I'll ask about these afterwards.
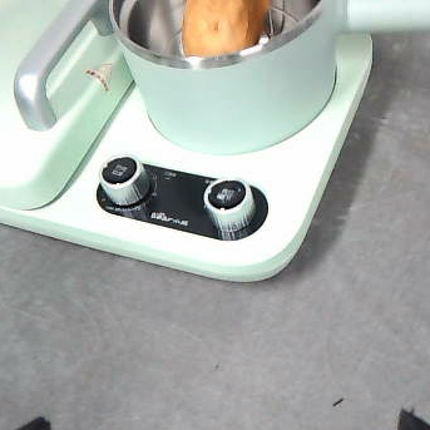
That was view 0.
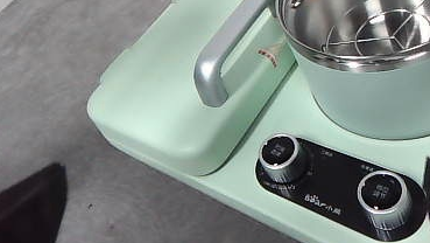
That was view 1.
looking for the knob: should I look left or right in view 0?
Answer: Left.
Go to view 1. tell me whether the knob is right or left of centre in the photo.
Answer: Right.
